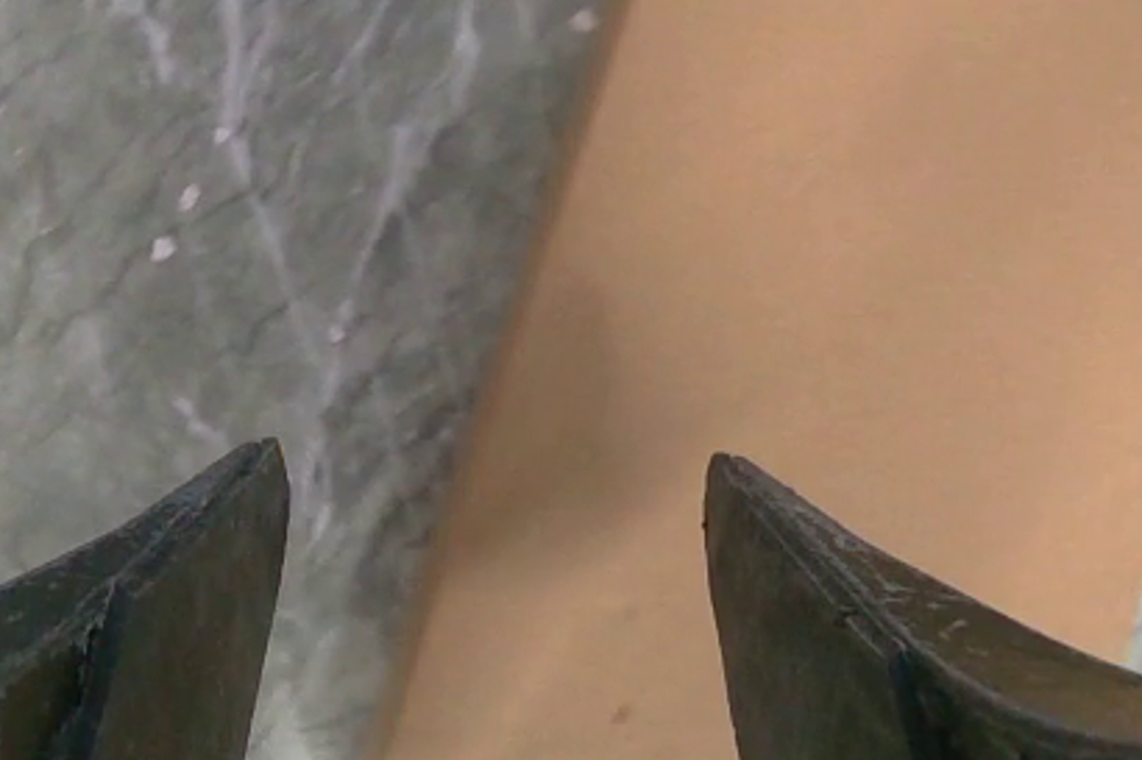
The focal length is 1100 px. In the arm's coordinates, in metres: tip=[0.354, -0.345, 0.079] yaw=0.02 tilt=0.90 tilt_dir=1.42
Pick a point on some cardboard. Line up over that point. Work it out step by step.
Cardboard: at (906, 204)
Where the gripper would land: (470, 451)
Error right in the picture ≈ 0.079 m
Error up in the picture ≈ 0.043 m
Picture right, in the arm's axes = (cos(yaw), sin(yaw)) = (cos(0.02), sin(0.02)) = (1.000, 0.020)
Picture up, in the arm's axes = (-sin(yaw), cos(yaw)) = (-0.020, 1.000)
Move = error right * picture right + error up * picture up = 0.079 * (1.000, 0.020) + 0.043 * (-0.020, 1.000) = (0.078, 0.045) m
Goal = tip + move = (0.354, -0.345) + (0.078, 0.045) = (0.432, -0.300) m
Distance to move = sqrt(0.078^2 + 0.045^2) = 0.090 m
Lined up before the move (within 0.02 m)? 0.090 >= 0.02, so no
